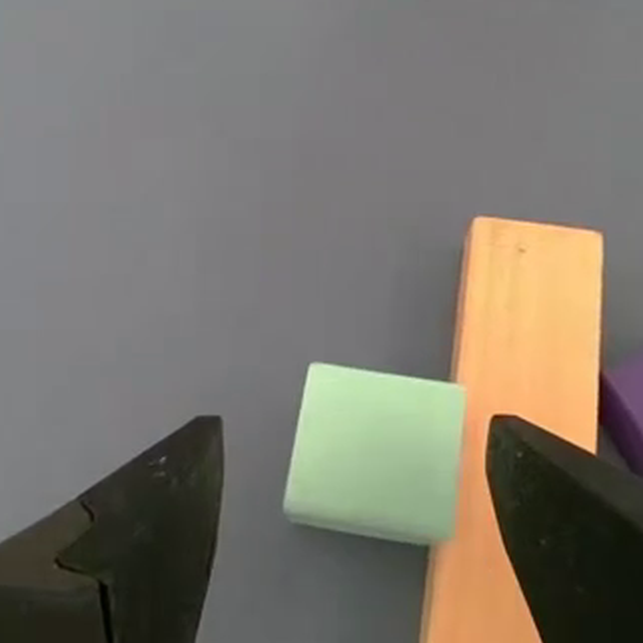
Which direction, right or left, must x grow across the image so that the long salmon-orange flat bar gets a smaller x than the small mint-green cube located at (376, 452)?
left
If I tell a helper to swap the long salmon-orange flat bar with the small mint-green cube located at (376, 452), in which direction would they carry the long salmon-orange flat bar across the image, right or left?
left
